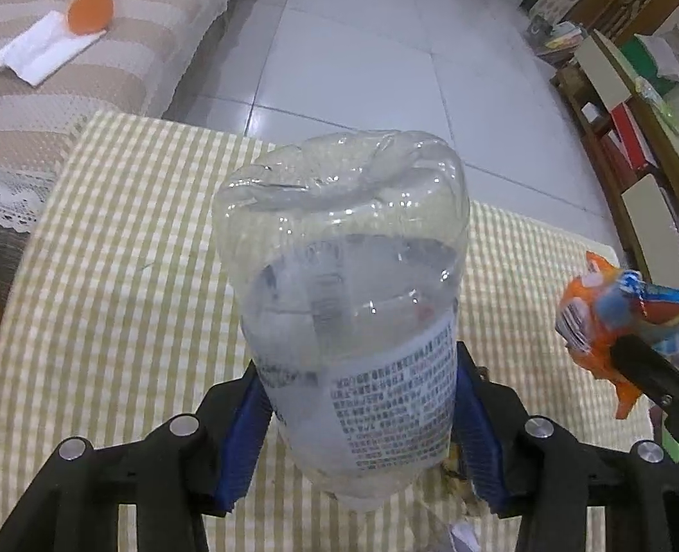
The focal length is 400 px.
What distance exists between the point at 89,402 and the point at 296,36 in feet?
4.085

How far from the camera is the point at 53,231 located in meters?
0.196

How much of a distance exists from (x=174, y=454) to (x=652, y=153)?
1.678 m

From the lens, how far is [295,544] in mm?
173

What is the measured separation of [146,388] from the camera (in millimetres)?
183

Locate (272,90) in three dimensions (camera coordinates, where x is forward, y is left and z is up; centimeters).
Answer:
(94.8, 18.3, 48.4)

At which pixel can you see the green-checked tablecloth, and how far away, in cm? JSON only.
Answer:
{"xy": [138, 272], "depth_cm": 20.8}

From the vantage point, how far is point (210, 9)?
1.630 ft

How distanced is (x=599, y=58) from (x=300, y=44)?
1363mm

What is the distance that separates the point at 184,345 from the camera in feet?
0.657

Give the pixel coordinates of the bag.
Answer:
[600, 317]

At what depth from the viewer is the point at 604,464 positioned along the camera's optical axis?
0.065 m

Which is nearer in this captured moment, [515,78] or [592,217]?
[592,217]

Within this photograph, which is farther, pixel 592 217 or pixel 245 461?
pixel 592 217

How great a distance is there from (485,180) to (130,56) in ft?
3.255

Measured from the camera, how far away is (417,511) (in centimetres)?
20.0

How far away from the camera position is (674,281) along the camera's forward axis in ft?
3.201

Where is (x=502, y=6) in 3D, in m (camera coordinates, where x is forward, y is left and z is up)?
(2.082, -1.098, 1.843)
